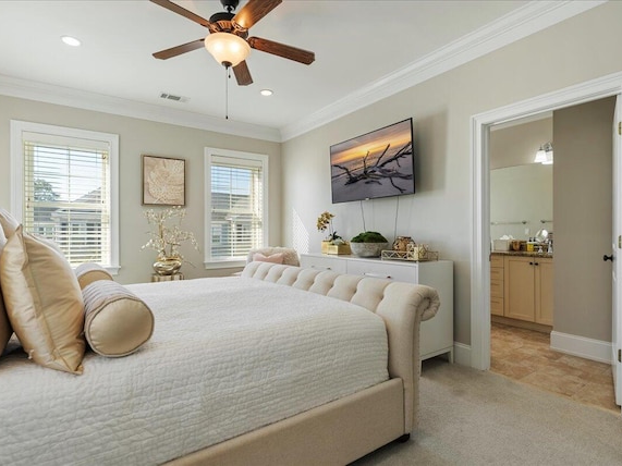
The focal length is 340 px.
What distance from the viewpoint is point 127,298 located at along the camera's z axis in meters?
1.15

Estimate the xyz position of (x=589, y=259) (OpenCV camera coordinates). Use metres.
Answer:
(2.50, 0.24, 3.11)

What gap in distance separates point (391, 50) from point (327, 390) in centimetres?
287

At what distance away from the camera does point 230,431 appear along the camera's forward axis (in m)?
1.20

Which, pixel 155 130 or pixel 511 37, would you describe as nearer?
pixel 511 37

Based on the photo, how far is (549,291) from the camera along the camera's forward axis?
382 centimetres

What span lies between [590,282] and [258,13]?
11.5ft

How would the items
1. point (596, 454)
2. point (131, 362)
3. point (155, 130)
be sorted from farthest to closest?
point (155, 130) > point (596, 454) > point (131, 362)

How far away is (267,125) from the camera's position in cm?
521

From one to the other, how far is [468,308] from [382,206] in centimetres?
138

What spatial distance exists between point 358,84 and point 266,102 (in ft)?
3.95

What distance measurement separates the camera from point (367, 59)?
3.19 m

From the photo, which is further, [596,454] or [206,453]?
[596,454]

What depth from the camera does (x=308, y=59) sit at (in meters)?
2.40

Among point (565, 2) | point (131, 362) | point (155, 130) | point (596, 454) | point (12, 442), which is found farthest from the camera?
point (155, 130)

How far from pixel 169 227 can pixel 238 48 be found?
9.46 ft

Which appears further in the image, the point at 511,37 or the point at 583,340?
the point at 583,340

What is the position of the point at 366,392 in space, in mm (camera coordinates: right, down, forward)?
(251, 725, 1549)

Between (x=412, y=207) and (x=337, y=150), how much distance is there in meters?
1.22

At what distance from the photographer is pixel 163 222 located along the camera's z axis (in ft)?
14.4

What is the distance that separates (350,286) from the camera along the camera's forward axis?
2.01 metres

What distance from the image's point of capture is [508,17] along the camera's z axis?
8.42 ft

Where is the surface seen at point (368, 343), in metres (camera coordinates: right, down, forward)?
(0.27, 0.52, 1.60)
